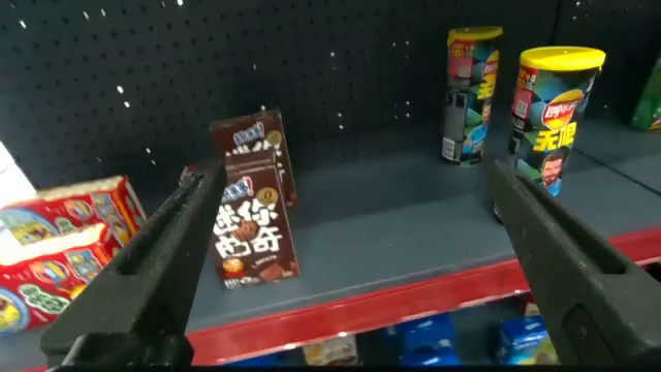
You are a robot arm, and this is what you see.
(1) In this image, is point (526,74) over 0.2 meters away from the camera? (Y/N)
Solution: Y
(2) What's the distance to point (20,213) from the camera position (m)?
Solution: 0.388
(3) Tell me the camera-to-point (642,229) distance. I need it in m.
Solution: 0.404
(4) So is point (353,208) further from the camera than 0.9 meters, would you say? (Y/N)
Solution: N
